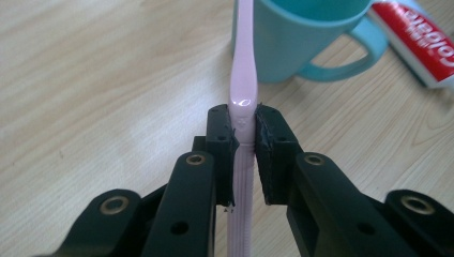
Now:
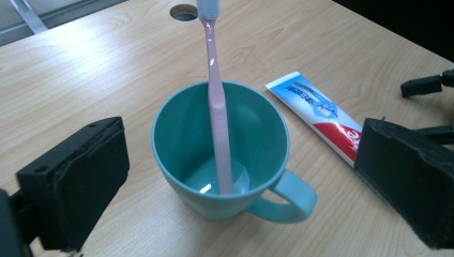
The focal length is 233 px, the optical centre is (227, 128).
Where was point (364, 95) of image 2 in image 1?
out of view
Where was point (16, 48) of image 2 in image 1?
out of view
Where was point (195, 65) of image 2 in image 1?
out of view
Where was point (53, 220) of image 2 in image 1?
on the gripper
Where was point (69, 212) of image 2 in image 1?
on the gripper
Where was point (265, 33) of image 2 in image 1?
out of view
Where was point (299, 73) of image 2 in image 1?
out of view
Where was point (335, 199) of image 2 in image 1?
[375, 79]
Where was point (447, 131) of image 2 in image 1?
out of view
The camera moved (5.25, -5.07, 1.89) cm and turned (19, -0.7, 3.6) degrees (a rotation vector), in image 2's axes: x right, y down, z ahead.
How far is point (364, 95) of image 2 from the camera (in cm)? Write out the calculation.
Match in image 1: out of view, so can't triangulate
Depth ~ 31.4 cm
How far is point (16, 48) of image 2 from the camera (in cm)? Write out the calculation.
Match in image 1: out of view, so can't triangulate
Depth ~ 30.8 cm
